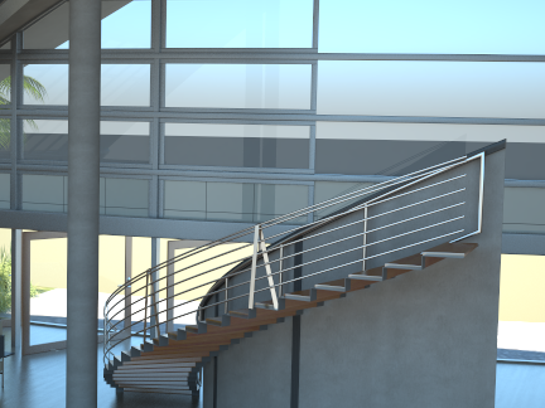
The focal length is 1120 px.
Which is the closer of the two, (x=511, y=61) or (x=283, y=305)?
(x=283, y=305)

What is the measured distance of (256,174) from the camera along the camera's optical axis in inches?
659

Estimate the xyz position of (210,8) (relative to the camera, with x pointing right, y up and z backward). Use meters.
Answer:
(-0.94, 2.94, -16.83)

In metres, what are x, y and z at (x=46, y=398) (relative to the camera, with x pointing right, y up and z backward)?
(-3.04, -2.62, -14.90)

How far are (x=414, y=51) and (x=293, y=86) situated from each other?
183cm

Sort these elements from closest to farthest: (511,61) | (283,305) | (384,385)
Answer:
(283,305), (384,385), (511,61)

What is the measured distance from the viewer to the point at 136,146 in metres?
17.3

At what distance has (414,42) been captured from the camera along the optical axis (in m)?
16.2

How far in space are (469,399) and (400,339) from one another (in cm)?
89

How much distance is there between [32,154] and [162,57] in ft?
9.17

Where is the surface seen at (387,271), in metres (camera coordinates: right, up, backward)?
(1.03, -0.60, -10.02)

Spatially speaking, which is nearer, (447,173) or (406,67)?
(447,173)

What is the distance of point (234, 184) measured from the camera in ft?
55.4

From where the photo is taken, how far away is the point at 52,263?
1795 cm

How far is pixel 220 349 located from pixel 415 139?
5.10 m

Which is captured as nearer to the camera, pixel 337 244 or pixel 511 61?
pixel 337 244

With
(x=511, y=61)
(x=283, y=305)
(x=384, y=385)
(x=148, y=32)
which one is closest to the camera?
(x=283, y=305)

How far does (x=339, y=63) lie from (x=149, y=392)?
548cm

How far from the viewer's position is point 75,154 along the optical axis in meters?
13.2

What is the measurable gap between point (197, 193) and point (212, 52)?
215 centimetres

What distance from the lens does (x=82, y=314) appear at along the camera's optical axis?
13.3 meters

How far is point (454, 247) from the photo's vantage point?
1025cm

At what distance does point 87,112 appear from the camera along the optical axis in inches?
518
